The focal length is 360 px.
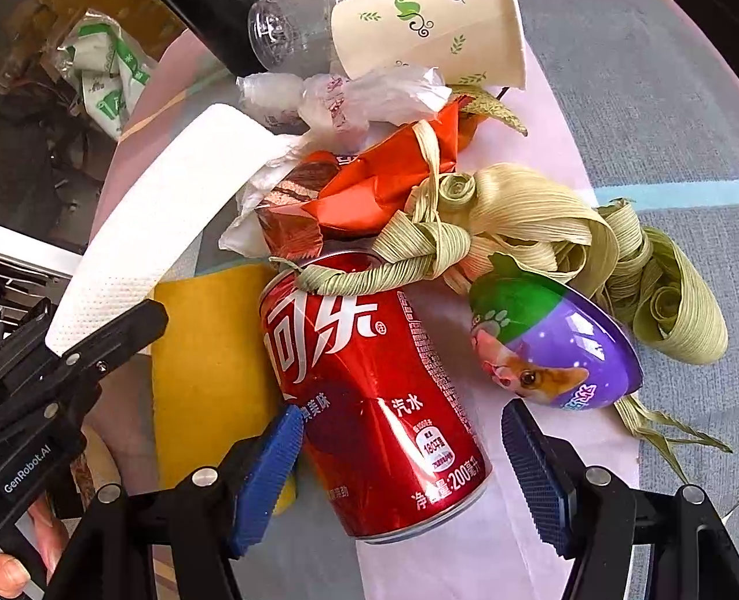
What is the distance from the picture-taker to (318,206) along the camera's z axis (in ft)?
0.38

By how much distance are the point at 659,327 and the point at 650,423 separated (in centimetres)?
5.6

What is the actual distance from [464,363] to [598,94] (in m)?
0.17

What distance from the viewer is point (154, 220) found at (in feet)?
0.41

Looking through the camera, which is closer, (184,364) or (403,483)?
(403,483)

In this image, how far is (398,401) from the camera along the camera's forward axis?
3.90 inches

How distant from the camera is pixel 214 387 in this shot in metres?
0.15

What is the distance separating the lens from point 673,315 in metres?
0.08

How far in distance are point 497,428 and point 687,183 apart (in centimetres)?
15.6

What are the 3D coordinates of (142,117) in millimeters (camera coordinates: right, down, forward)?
(-261, -208, 305)

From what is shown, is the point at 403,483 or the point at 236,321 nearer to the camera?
the point at 403,483

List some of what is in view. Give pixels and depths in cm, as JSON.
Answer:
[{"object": "dented red soda can", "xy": [375, 389], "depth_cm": 10.0}, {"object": "pale green dried husk ribbons", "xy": [552, 232], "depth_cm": 9.1}, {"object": "striped cloth tabletop", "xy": [666, 117], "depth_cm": 12.6}]

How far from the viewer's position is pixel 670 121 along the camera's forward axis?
0.411ft

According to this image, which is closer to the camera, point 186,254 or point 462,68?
point 462,68

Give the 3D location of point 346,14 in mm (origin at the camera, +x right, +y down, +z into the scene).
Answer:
(-14, -128, 122)

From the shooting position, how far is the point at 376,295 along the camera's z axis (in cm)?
11.2

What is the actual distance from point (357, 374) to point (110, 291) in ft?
0.40

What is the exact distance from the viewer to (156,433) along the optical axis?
15.5 cm
